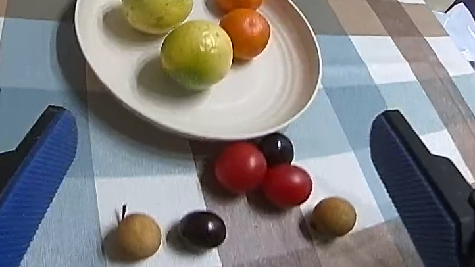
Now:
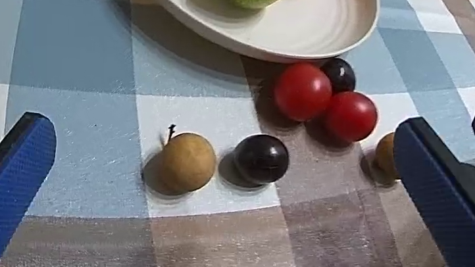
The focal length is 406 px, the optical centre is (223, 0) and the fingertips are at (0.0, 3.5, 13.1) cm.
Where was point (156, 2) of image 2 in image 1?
[109, 93]
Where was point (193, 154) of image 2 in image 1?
[139, 233]
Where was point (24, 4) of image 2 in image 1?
out of view
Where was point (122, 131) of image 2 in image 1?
[83, 210]
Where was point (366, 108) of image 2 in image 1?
[300, 179]
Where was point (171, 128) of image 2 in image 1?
[123, 207]
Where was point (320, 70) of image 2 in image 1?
[257, 148]
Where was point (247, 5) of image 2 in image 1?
[191, 88]
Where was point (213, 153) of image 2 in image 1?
[158, 230]
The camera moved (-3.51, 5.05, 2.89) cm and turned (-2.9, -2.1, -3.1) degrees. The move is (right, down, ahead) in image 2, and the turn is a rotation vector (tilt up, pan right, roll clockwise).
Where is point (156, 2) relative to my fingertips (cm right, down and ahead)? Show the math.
In image 1: (109, 93)
Lens distortion: small
With the camera's turn undone = (109, 93) rotated by (2.9, 2.1, 3.1) degrees = (122, 65)
Parallax in y = 65 − 2 = 63 px
Pixels from centre = 65 − 0 = 65 px
Depth = (focal length × move down − pixels from centre × move ahead) / parallax = (406 × 5.05 − 65 × 2.89) / 63 = (2050.3 − 187.85) / 63 = 1862.45 / 63 = 29.6 cm
Right of the camera = (x − centre x) × depth / focal length = (156 − 223) × 29.6 / 406 = -4.9 cm
Down from the camera = (y − centre y) × depth / focal length = (2 − 0) × 29.6 / 406 = 0.1 cm
Offset = (right, down, depth) − fingertips = (-4.9, 0.1, 29.6) − (0.0, 3.5, 13.1) = (-4.9, -3.4, 16.5) cm
Between the fingers? no
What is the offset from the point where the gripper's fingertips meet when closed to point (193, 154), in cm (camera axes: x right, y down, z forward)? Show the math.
In image 1: (139, 233)
Lens distortion: too large to triangulate
Depth ≈ 19.4 cm
Right of the camera ≈ -1.5 cm
Down from the camera ≈ 7.8 cm
Offset = (right, down, depth) − fingertips = (-1.5, 7.8, 19.4) − (0.0, 3.5, 13.1) = (-1.5, 4.3, 6.3) cm
Between the fingers? no
